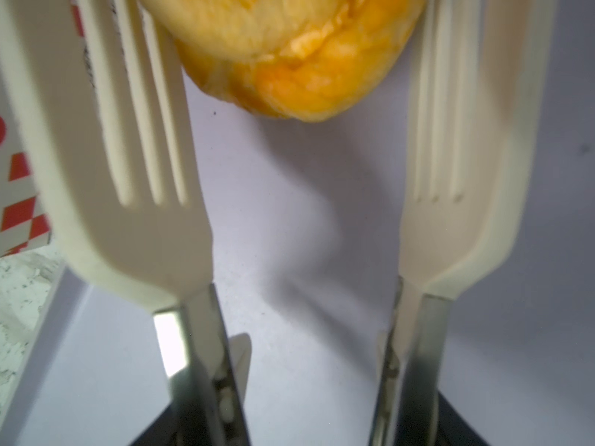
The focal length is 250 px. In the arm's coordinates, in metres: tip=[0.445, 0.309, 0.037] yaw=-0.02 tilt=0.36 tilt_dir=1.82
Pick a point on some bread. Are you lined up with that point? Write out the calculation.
Bread: pixel (298, 57)
Where the gripper would land: (318, 334)
Error right in the picture ≈ -0.002 m
Error up in the picture ≈ 0.088 m
Picture right, in the arm's axes = (cos(yaw), sin(yaw)) = (cos(-0.02), sin(-0.02)) = (1.000, -0.020)
Picture up, in the arm's axes = (-sin(yaw), cos(yaw)) = (0.020, 1.000)
Move = error right × picture right + error up × picture up = -0.002 × (1.000, -0.020) + 0.088 × (0.020, 1.000) = (0.000, 0.088) m
Target = tip + move = (0.445, 0.309) + (0.000, 0.088) = (0.445, 0.397) m
Length of the move = √(0.000² + 0.088²) = 0.088 m
Lined up (within 0.02 m)? 0.088 ≥ 0.02, so no
